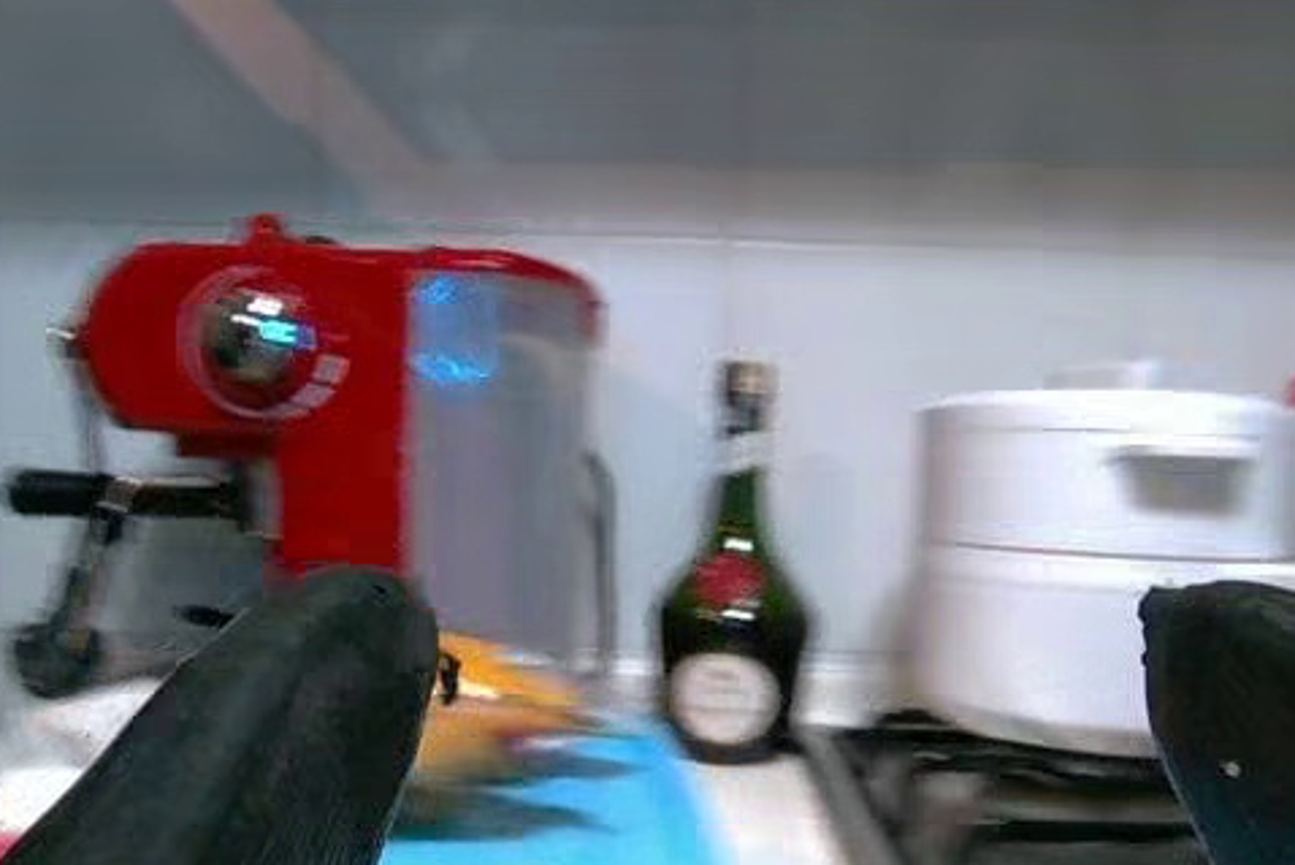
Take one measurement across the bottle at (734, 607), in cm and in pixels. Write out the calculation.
True span ≈ 23.7 cm
Edge pixels: (734, 361), (734, 763)
Span in the image = 763 - 361 = 402 px
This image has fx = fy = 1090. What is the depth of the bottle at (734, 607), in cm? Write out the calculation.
Distance = focal length × true span / span in the image = 1090 × 23.7 / 402 = 64.3 cm
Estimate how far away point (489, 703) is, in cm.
26.0
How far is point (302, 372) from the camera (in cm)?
52.2
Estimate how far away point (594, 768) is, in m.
0.285
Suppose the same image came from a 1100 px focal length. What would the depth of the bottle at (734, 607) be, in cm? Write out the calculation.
Distance = focal length × true span / span in the image = 1100 × 23.7 / 402 = 64.9 cm
